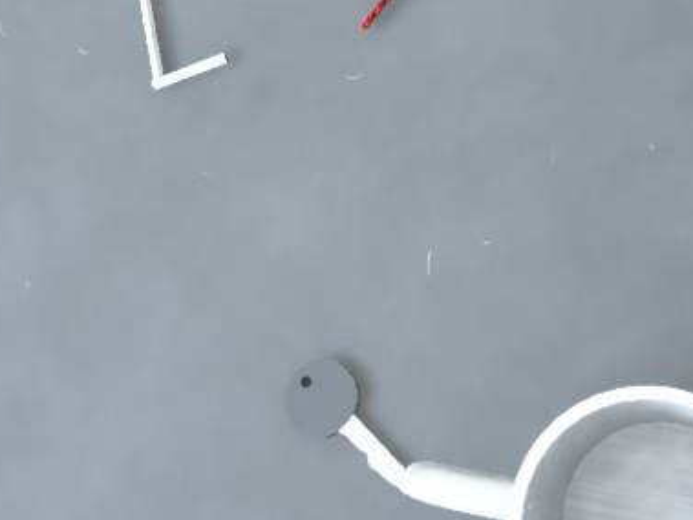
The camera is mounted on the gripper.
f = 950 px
Compared with pixel (628, 394), is pixel (196, 41) closer to the camera?
=> Nope
the camera and pixel (450, 487) less than 0.18 m apart?
=> Nope
At what distance from the camera does pixel (595, 427) appear? No need to be exact.
=> Approximately 0.25 m
i need the depth for pixel (436, 486)
No need to be exact.
=> Approximately 0.24 m
